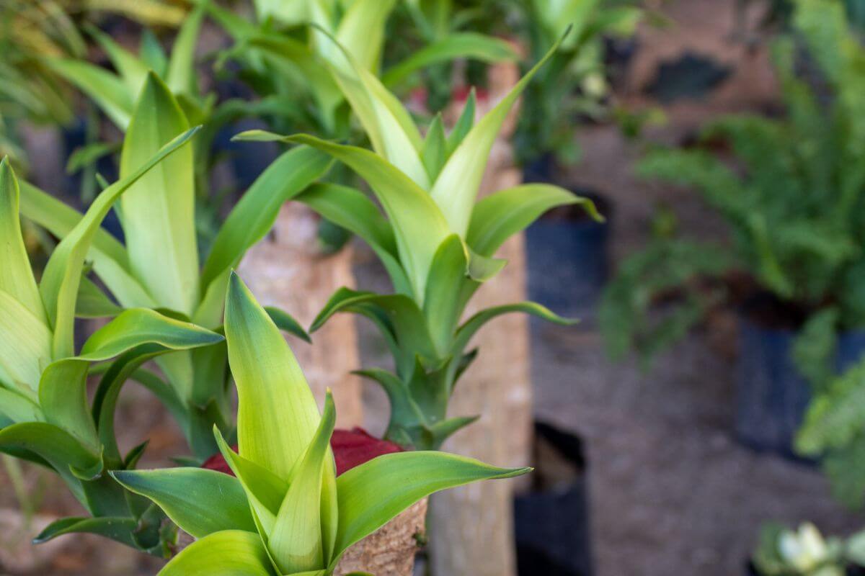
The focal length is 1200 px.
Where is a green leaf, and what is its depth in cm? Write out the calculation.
Pixel: (160, 201)
Edge pixels: (150, 75), (172, 308)
Size in the image = √((172 - 150)² + (308 - 75)²) = 234 px
True size ≈ 13.2 cm
Distance from the camera = focal length × true size / size in the image = 1200 × 13.2 / 234 = 67.7 cm
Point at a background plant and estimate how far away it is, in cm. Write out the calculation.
Pixel: (425, 242)
Edge pixels: (373, 76), (436, 446)
Size in the image = √((436 - 373)² + (446 - 76)²) = 375 px
True size ≈ 22.5 cm
Distance from the camera = focal length × true size / size in the image = 1200 × 22.5 / 375 = 72.0 cm
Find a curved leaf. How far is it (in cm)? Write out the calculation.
Pixel: (77, 250)
Edge pixels: (52, 354), (194, 128)
Size in the image = √((194 - 52)² + (354 - 128)²) = 267 px
True size ≈ 13.5 cm
Distance from the camera = focal length × true size / size in the image = 1200 × 13.5 / 267 = 60.7 cm
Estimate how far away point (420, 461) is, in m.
0.570
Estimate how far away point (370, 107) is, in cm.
71.9
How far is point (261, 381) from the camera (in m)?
0.570
